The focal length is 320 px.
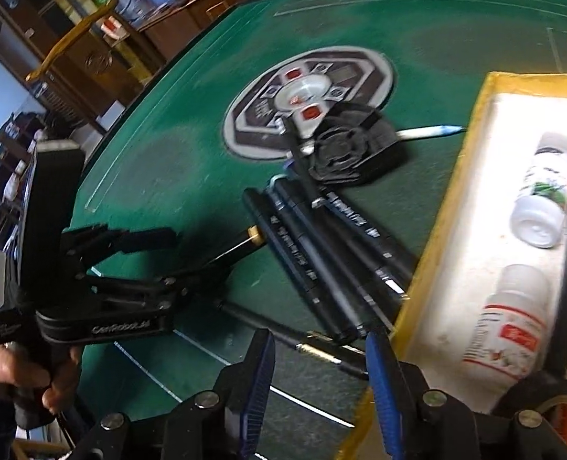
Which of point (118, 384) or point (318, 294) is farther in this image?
point (118, 384)

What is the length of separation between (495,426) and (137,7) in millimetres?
2129

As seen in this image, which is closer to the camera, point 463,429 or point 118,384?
point 463,429

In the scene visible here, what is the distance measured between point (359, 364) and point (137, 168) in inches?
14.96

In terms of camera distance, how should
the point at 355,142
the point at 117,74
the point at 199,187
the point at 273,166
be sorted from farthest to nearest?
the point at 117,74 > the point at 199,187 > the point at 273,166 > the point at 355,142

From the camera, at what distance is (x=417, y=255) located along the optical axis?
18.8 cm

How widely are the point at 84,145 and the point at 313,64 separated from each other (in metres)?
3.608

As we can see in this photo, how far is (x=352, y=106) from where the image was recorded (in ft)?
0.761

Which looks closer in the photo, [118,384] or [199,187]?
[118,384]

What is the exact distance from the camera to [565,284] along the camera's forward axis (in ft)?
0.411

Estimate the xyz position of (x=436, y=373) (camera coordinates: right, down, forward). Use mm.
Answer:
(81, 77, 147)

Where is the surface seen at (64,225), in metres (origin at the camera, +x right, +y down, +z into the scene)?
(-0.117, -0.005, 0.143)

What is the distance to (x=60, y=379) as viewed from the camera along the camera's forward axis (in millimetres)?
174

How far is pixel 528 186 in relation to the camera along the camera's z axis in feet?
0.473

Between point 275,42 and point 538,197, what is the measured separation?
0.433m

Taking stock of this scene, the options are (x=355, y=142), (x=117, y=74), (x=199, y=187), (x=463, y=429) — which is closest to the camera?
(x=463, y=429)

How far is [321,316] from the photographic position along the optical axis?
0.184 m

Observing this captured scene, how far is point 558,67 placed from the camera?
0.681ft

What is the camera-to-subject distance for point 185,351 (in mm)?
227

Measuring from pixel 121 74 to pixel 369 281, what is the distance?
129.6cm

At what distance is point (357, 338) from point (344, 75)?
0.269 meters

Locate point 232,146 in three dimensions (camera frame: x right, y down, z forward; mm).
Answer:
(-54, -87, 327)

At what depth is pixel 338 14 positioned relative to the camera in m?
0.419
